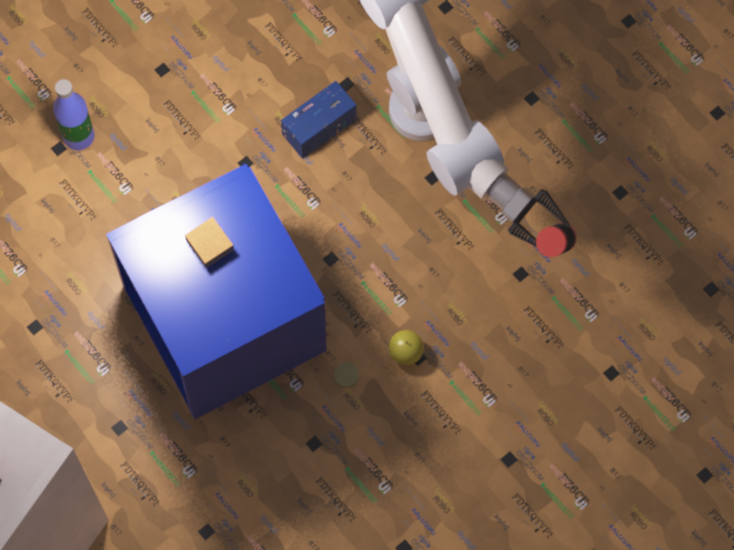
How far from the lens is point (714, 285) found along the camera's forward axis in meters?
4.093

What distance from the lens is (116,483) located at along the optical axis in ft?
13.022

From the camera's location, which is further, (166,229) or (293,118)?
(293,118)

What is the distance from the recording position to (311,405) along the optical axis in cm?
401.6

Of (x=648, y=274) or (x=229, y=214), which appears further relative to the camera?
(x=648, y=274)

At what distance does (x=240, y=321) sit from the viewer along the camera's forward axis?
375.9cm

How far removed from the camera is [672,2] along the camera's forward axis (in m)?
4.270

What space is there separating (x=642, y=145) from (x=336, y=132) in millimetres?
576

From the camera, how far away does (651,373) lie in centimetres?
403.9

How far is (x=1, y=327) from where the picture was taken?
405.8cm

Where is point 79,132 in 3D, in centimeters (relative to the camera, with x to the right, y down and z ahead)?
(-52.8, -26.2, 408.9)

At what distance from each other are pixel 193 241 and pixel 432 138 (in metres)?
0.611

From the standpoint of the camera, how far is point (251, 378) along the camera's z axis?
3955 mm

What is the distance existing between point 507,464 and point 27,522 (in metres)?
0.946

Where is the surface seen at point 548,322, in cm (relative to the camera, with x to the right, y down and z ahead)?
(33.1, 8.6, 406.8)

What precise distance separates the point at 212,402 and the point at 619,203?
846mm

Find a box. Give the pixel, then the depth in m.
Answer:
(209, 242), 3.773 m
